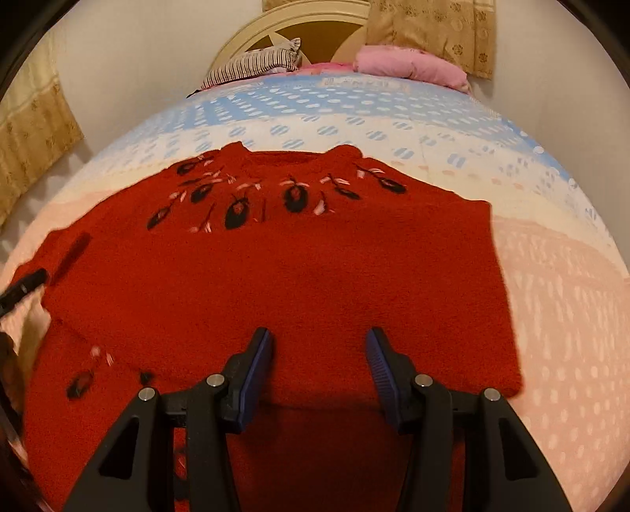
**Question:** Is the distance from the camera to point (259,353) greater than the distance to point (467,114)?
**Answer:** No.

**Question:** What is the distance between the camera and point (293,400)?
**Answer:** Roughly 9.3 cm from the viewpoint.

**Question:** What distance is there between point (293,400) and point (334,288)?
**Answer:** ~5.9 cm

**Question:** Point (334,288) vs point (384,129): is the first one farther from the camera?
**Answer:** No.

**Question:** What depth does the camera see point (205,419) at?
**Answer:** The camera is 5.5 cm from point (205,419).

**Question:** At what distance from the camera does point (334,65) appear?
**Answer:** The depth is 99.9 cm.

